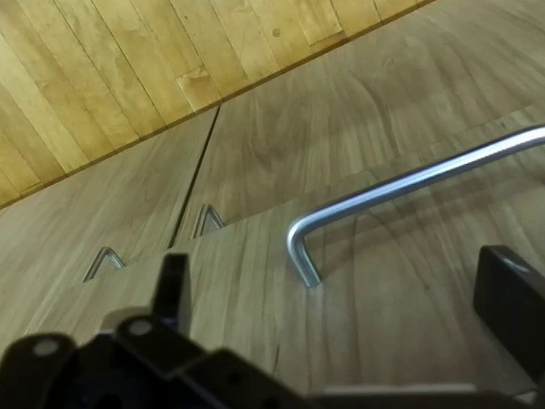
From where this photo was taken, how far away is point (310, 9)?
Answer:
85.9 centimetres
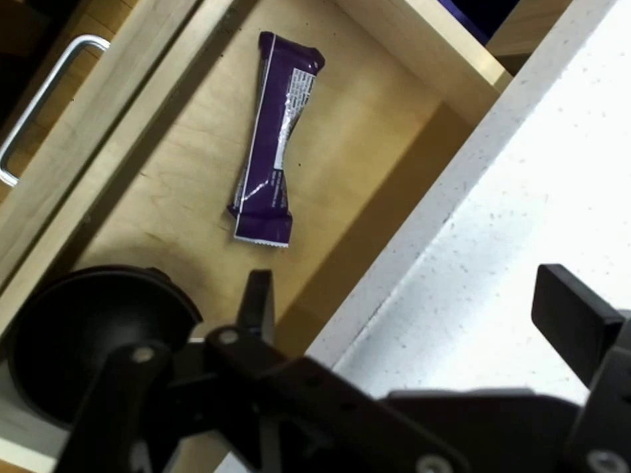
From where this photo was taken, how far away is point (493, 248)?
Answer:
25.1 centimetres
